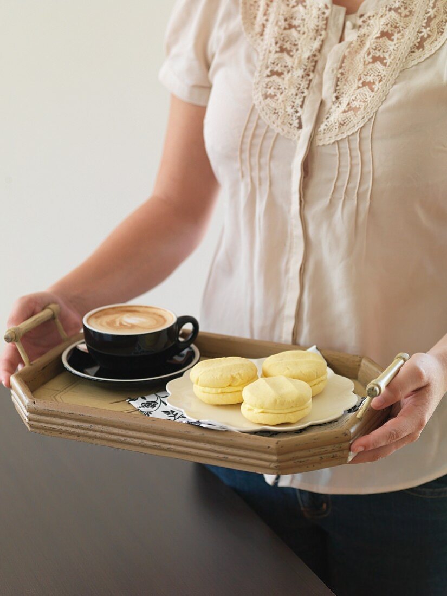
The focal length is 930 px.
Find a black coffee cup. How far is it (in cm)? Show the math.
Position in the image: (135, 336)
Endpoints: (84, 337), (196, 336)
Size in the image = √((196 - 84)² + (337 - 336)²) = 112 px
Actual size ≈ 13.5 cm
Distance = focal length · actual size / size in the image = 930 · 13.5 / 112 = 112.1 cm
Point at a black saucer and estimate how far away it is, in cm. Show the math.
Position in the image: (107, 375)
Endpoints: (64, 365), (198, 361)
Size in the image = √((198 - 64)² + (365 - 361)²) = 134 px
Actual size ≈ 16.1 cm
Distance = focal length · actual size / size in the image = 930 · 16.1 / 134 = 111.7 cm
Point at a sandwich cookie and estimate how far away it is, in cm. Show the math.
Position in the image: (276, 400)
Endpoints: (242, 404), (311, 397)
Size in the image = √((311 - 242)² + (404 - 397)²) = 69 px
Actual size ≈ 7.2 cm
Distance = focal length · actual size / size in the image = 930 · 7.2 / 69 = 97.0 cm
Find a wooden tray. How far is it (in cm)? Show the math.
Position in the image: (178, 439)
Endpoints: (14, 397), (375, 427)
Size in the image = √((375 - 14)² + (427 - 397)²) = 362 px
Actual size ≈ 37.4 cm
Distance = focal length · actual size / size in the image = 930 · 37.4 / 362 = 96.1 cm
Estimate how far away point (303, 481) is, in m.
1.21
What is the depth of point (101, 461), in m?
1.17
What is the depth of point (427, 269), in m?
1.18
